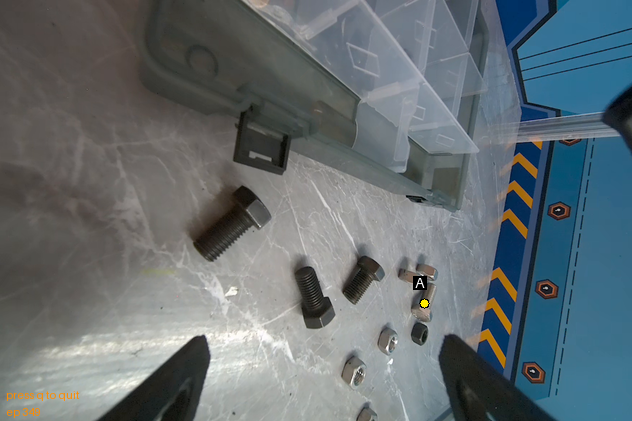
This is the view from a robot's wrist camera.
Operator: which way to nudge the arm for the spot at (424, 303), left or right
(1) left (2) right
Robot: 2
